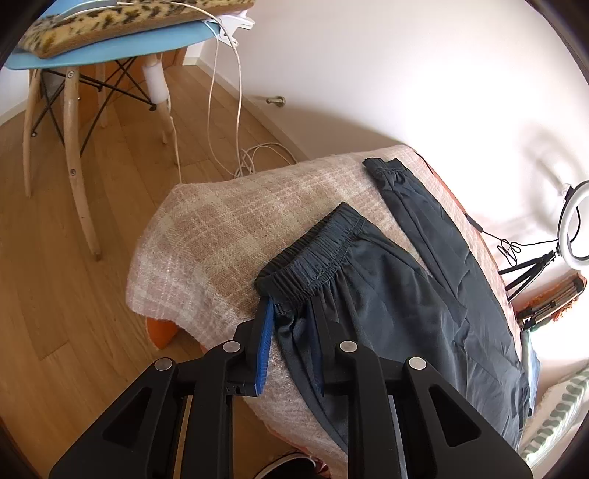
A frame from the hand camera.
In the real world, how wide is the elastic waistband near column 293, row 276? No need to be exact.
around 3 centimetres
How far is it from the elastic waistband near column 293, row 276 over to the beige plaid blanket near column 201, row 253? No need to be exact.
around 6 centimetres
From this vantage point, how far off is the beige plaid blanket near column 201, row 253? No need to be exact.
around 13 centimetres
